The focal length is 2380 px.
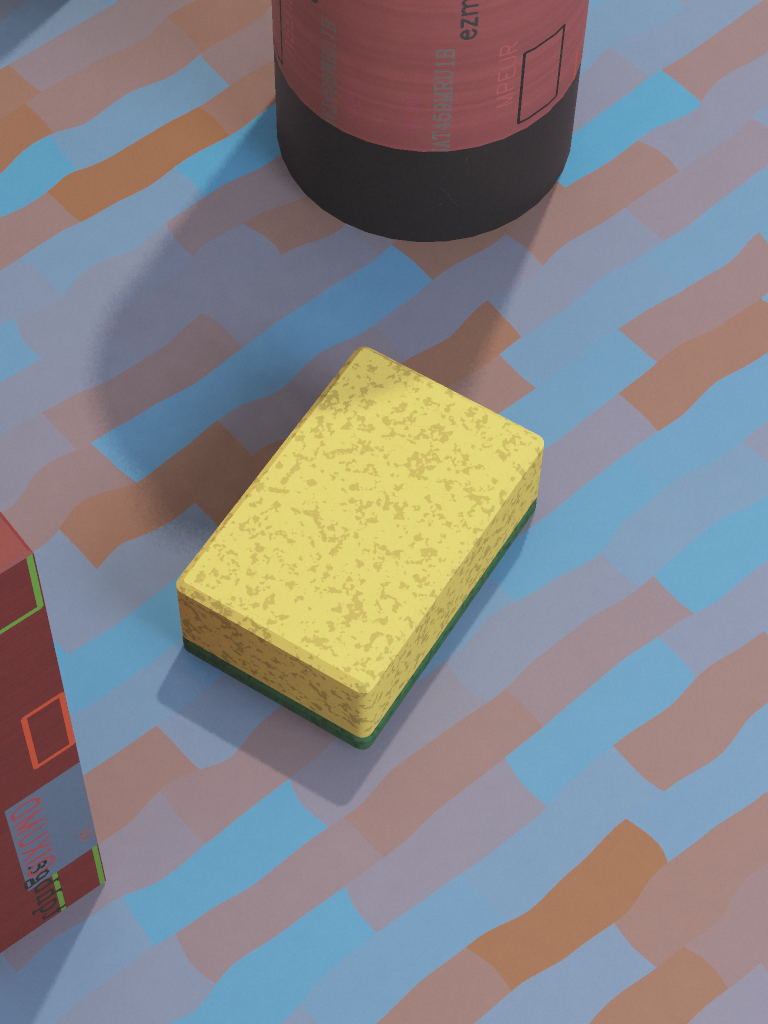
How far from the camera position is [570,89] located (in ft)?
2.186

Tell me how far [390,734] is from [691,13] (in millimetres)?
263

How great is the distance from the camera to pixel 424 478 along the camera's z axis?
0.602 metres

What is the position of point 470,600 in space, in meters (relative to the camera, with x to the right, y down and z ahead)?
(0.023, 0.023, 0.620)

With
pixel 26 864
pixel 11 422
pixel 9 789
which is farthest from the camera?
pixel 11 422

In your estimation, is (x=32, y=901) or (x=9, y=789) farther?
(x=32, y=901)

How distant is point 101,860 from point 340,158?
0.213 m

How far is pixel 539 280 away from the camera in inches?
26.69

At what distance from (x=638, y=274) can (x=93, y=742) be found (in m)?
0.208

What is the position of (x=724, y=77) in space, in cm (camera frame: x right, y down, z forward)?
(10.3, -13.1, 71.9)

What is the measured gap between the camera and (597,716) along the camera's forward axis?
0.606m

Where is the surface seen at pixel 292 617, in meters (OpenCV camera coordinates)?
(-0.022, 0.026, 0.581)

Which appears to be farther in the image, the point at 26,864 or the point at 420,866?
the point at 420,866

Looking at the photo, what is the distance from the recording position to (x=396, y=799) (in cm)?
59.3

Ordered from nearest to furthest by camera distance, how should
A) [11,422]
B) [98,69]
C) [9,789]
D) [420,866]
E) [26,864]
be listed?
[9,789], [26,864], [420,866], [11,422], [98,69]

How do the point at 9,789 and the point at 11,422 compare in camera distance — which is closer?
the point at 9,789

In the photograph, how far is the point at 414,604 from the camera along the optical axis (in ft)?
1.913

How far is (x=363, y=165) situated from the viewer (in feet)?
2.170

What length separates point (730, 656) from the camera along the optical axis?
616mm

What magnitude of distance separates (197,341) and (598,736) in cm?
16.2

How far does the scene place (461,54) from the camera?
0.618 meters

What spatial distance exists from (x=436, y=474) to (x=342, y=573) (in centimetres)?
3.7

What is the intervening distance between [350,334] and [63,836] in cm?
18.5
